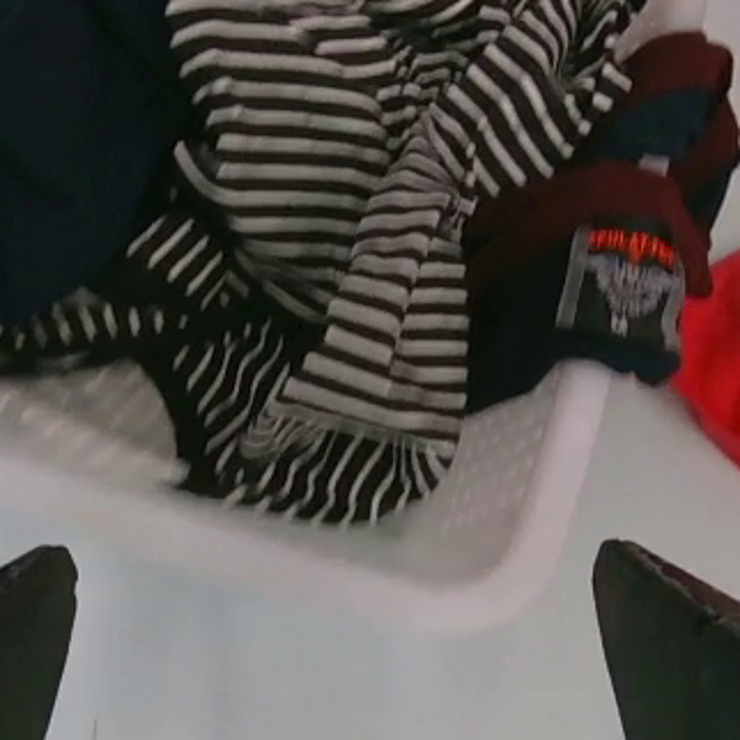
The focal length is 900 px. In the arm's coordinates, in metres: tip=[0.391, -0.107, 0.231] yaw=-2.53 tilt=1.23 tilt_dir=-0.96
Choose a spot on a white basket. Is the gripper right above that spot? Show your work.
White basket: at (456, 566)
Spot straight below the gripper: (336, 694)
Offset right in the picture ≈ 0.040 m
Offset up in the picture ≈ 0.033 m
Picture right, in the arm's axes = (cos(yaw), sin(yaw)) = (cos(-2.53), sin(-2.53)) = (-0.819, -0.574)
Picture up, in the arm's axes = (-sin(yaw), cos(yaw)) = (0.574, -0.819)
Move = offset right · picture right + offset up · picture up = 0.040 · (-0.819, -0.574) + 0.033 · (0.574, -0.819) = (-0.014, -0.050) m
Target = tip + move = (0.391, -0.107) + (-0.014, -0.050) = (0.377, -0.157) m
Length of the move = √((-0.014)² + (-0.050)²) = 0.052 m
Lined up (within 0.02 m)? 0.052 ≥ 0.02, so no
